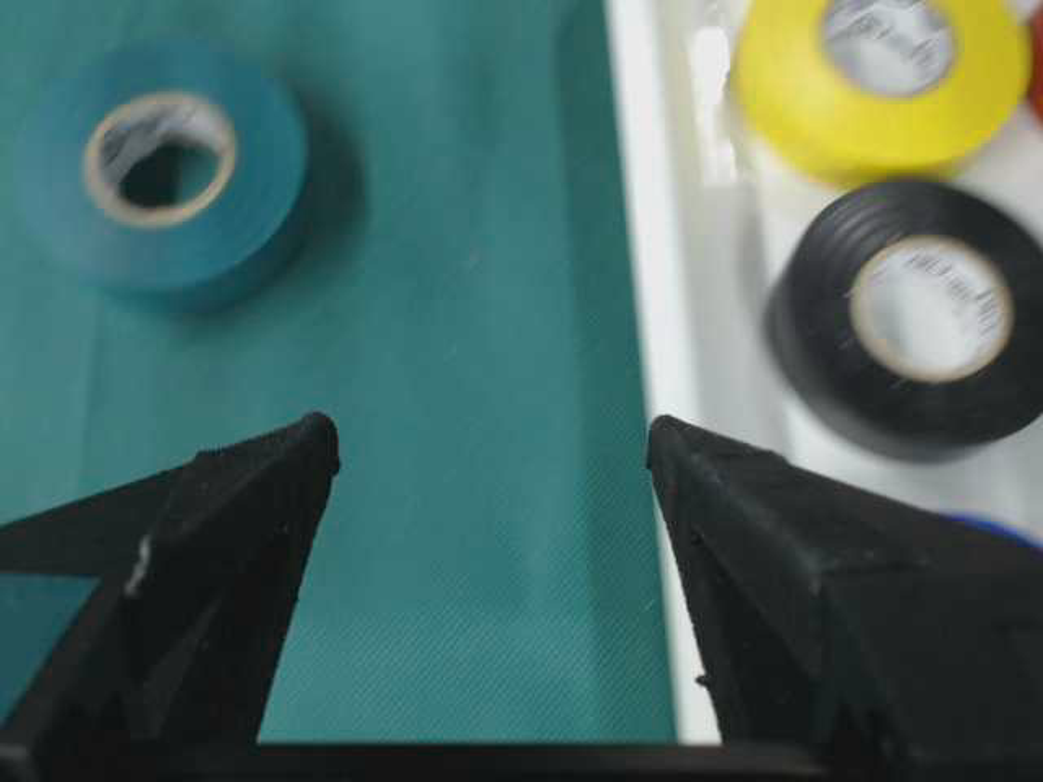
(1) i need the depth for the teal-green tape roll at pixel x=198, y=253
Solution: around 258 millimetres
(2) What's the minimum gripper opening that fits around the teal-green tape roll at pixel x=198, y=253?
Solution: around 73 millimetres
